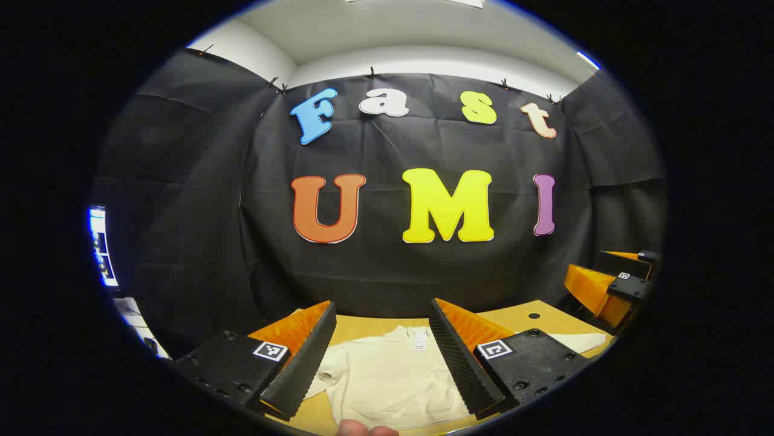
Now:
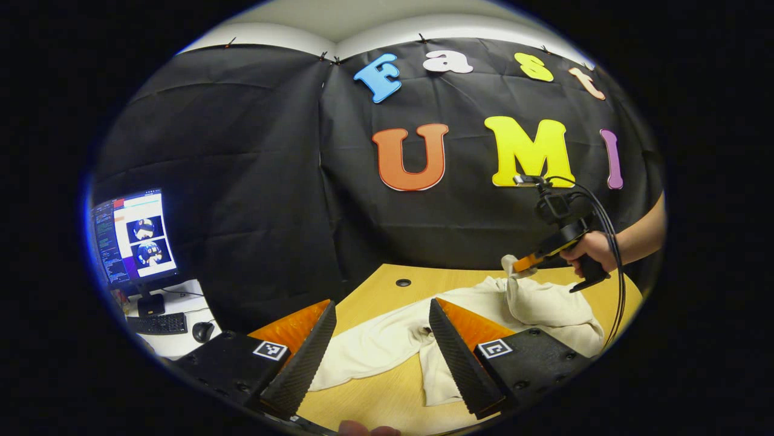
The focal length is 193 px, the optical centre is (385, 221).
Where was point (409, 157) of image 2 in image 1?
[323, 208]
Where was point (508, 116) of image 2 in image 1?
[429, 168]
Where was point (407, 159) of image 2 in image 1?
[321, 210]
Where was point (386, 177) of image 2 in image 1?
[299, 227]
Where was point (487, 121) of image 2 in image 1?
[406, 174]
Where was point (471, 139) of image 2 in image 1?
[386, 193]
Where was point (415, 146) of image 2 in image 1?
[331, 197]
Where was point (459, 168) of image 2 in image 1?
[372, 221]
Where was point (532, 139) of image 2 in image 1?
[450, 193]
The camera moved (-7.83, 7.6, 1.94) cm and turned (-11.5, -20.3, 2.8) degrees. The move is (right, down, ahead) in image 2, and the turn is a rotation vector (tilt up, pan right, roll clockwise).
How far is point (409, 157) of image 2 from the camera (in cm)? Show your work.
Match in image 1: (323, 208)
Lens distortion: too large to triangulate
Estimated depth ≈ 68.1 cm
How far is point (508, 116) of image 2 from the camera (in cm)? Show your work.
Match in image 1: (429, 168)
Lens distortion: too large to triangulate
Estimated depth ≈ 49.0 cm
